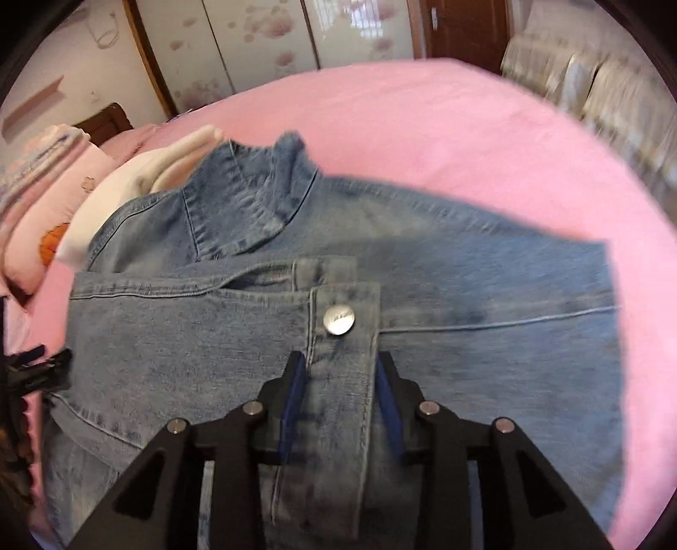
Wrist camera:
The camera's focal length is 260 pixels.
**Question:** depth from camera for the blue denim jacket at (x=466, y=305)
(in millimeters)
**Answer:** It's 143 mm away.

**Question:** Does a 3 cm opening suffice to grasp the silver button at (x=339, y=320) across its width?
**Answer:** Yes.

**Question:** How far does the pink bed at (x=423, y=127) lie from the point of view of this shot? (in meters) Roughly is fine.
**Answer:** Approximately 0.30 m.

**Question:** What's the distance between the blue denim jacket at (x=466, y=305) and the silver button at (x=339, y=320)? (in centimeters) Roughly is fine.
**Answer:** Around 8 cm.

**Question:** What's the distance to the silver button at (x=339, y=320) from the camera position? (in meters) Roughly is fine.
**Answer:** Close to 0.14 m.

